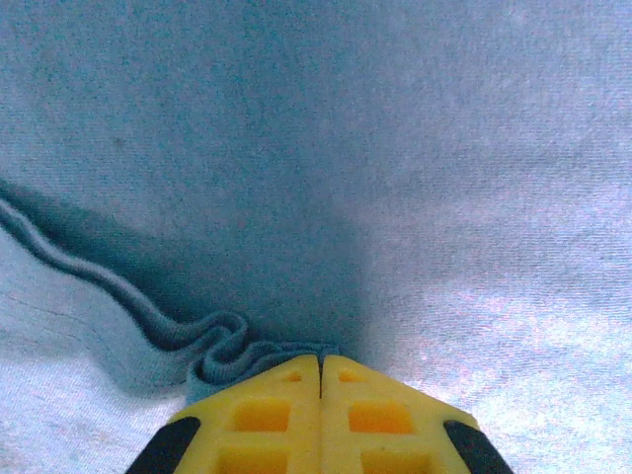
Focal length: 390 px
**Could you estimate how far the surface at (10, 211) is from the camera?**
Around 3.3 in.

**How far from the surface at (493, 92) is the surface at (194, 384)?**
I'd say 3.5 in.

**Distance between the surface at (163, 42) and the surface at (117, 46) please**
About 0.4 in.

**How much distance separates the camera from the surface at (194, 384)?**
Estimated at 3.4 in.

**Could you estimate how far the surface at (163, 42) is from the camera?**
2.9 in, roughly.

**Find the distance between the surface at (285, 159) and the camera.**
Estimated at 3.1 in.

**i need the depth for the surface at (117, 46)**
Maybe 2.9 in.

